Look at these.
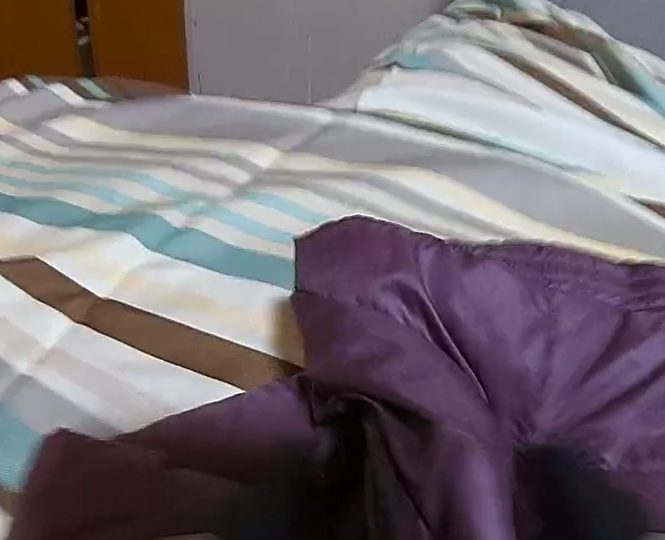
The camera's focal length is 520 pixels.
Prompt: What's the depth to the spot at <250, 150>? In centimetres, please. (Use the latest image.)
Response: 29.9 cm.

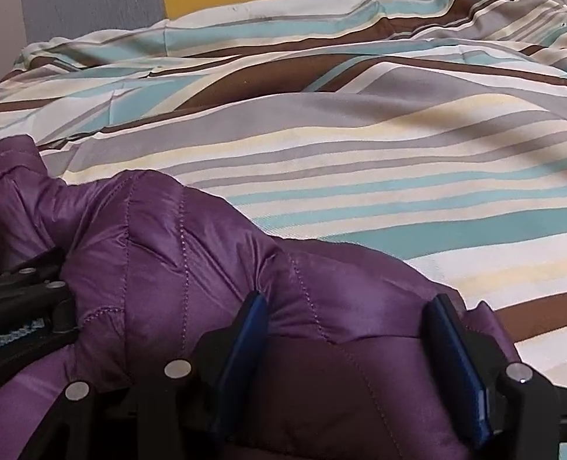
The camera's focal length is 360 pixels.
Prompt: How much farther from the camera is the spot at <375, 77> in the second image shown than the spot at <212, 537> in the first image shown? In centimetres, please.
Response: 15.8 cm.

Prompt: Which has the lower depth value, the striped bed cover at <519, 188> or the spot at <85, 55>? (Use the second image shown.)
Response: The striped bed cover at <519, 188>.

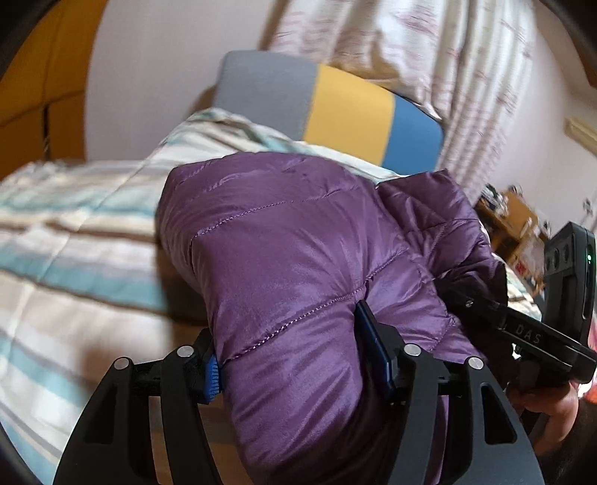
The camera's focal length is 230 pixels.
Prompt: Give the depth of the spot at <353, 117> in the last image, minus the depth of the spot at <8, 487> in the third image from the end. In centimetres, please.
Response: 70.6 cm.

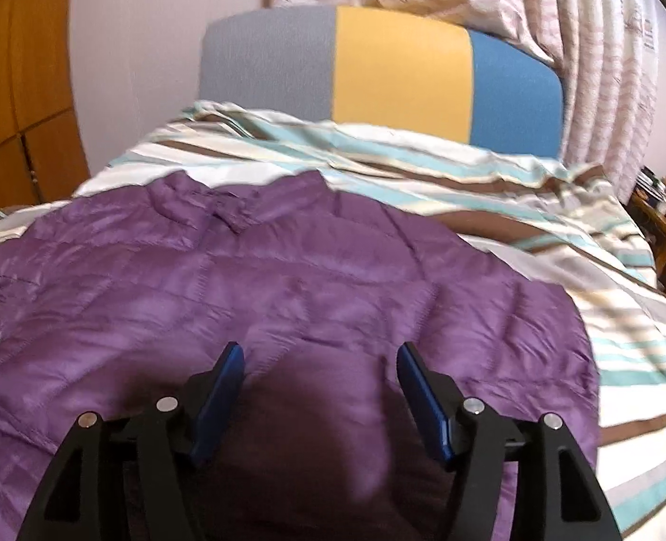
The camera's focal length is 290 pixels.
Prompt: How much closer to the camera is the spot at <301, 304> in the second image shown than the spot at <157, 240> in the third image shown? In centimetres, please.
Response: 11.2 cm.

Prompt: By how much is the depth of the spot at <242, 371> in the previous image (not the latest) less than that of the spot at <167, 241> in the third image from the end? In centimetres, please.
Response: 4.6 cm.

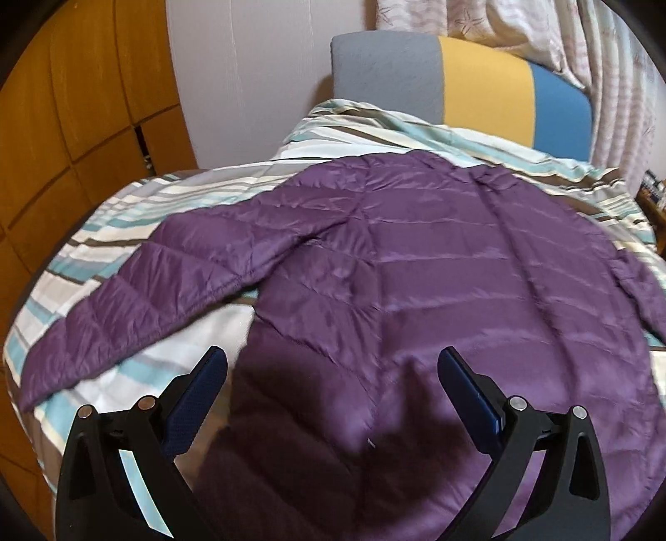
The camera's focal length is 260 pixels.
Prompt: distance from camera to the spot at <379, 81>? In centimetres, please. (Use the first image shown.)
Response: 43.3 cm.

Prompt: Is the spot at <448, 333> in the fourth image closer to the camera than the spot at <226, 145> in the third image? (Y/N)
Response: Y.

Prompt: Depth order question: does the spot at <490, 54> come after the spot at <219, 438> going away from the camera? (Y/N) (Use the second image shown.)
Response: Y.

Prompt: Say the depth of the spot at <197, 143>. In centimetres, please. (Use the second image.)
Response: 24.1 cm.

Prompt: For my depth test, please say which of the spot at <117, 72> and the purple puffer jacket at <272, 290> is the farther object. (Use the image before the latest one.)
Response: The spot at <117, 72>.

